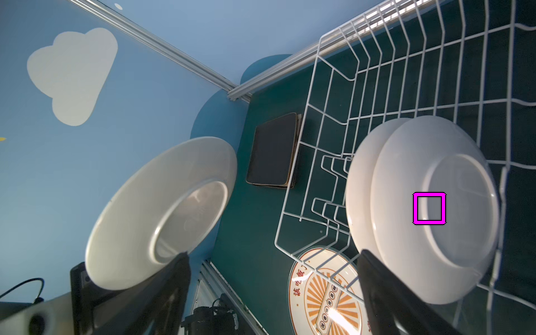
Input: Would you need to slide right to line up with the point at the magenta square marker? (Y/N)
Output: Y.
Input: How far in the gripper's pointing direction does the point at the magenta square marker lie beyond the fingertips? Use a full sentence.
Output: To be level with the point at the magenta square marker, the gripper must still advance 7.9 centimeters.
